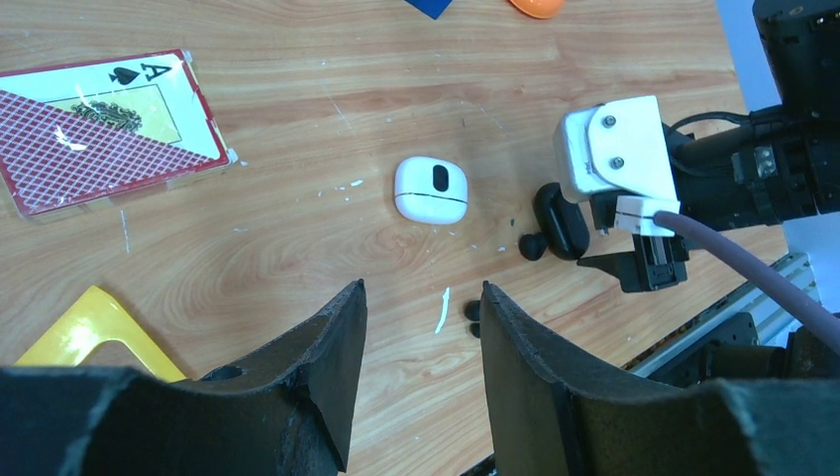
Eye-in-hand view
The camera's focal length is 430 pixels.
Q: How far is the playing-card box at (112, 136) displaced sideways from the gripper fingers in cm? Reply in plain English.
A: 15.1 cm left, approximately.
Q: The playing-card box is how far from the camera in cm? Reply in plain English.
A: I'd estimate 20.5 cm.
